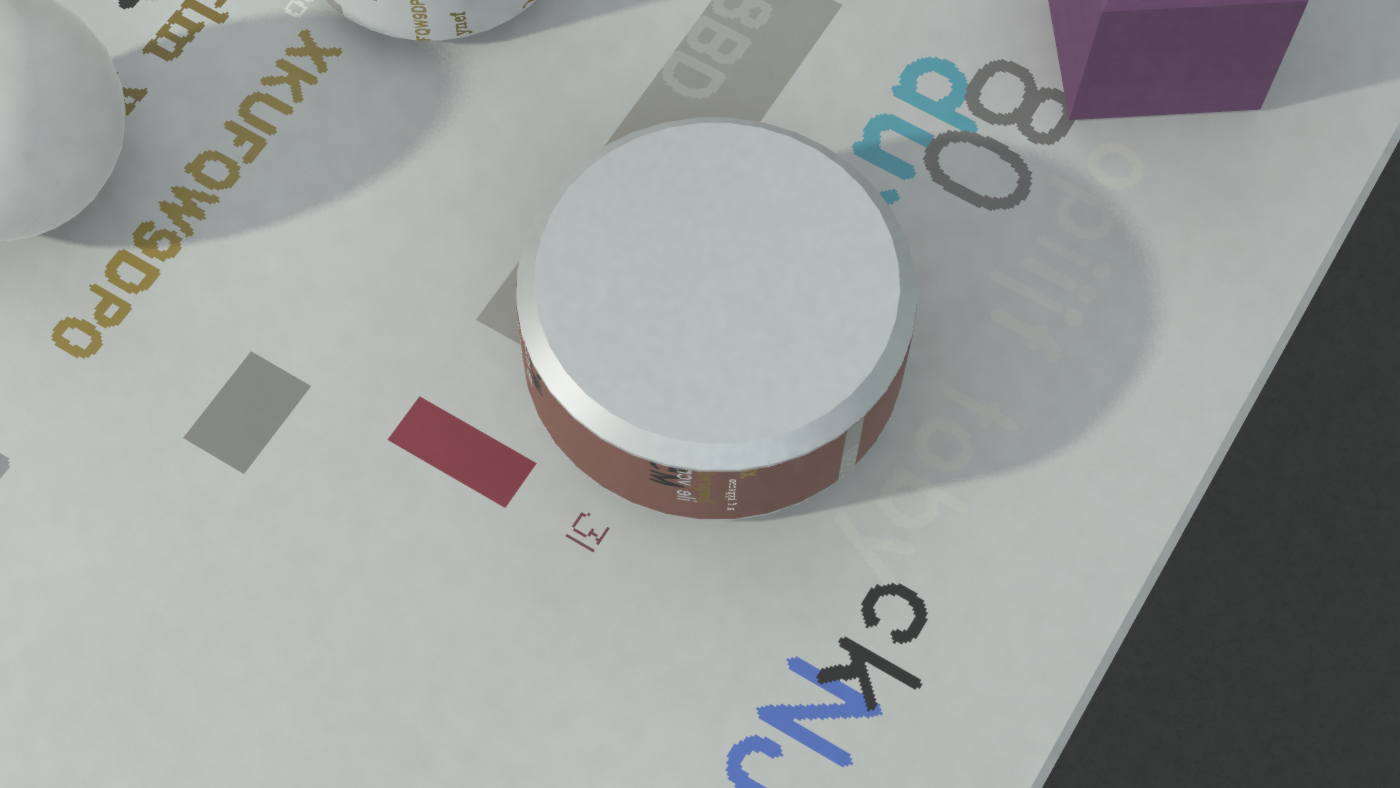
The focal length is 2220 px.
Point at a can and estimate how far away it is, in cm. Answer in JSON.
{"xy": [715, 317], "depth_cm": 46.3}
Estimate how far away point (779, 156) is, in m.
0.480
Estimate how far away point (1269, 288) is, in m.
0.508
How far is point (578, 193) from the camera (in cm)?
47.5
